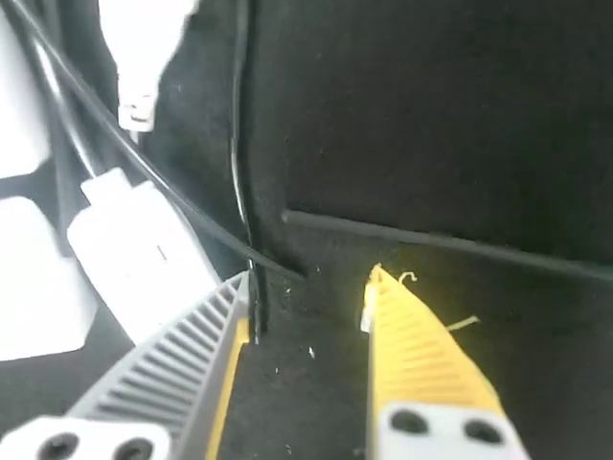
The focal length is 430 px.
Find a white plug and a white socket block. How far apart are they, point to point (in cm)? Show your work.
White plug: at (145, 53), depth ≈ 12.6 cm
White socket block: at (145, 260), depth ≈ 14.0 cm
Difference across the image ≈ 6.1 cm
Depth difference = 14.0 - 12.6 = 1.4 cm
Straight-line distance = sqrt(difference across the image^2 + depth difference^2) = sqrt(6.1^2 + 1.4^2) = 6.3 cm
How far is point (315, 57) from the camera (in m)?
0.133
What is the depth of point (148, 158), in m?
0.141
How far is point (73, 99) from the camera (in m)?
0.135
